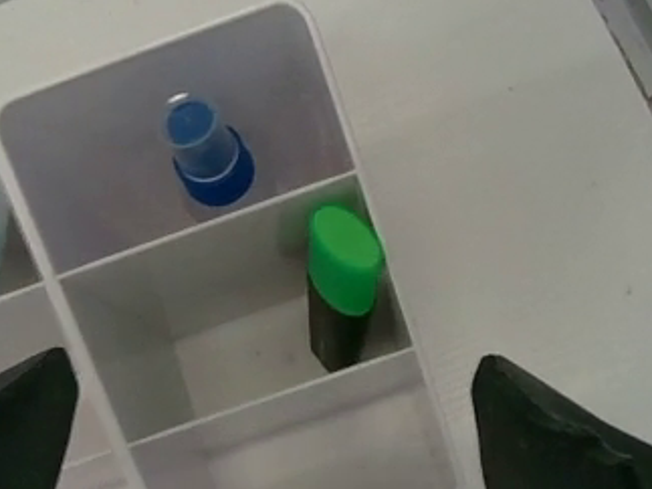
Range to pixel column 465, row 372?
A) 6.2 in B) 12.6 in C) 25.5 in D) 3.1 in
B
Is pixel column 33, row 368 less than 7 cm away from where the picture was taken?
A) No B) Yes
A
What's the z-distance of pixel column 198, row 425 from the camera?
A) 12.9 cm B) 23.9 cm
B
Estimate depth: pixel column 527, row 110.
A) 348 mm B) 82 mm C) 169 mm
A
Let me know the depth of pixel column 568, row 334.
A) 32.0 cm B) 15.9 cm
A
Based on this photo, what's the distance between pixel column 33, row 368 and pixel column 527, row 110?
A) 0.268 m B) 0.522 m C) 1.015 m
A
